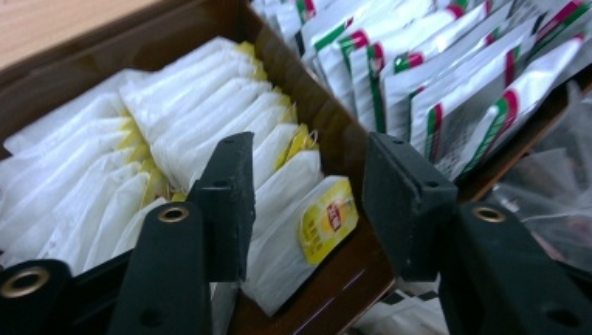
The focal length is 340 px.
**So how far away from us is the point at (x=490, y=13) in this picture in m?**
~0.149 m

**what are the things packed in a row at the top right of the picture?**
white packets with red and green stripes

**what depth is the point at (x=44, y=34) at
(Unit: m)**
~0.184 m

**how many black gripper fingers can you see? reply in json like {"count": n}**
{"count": 2}

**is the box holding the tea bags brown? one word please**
yes

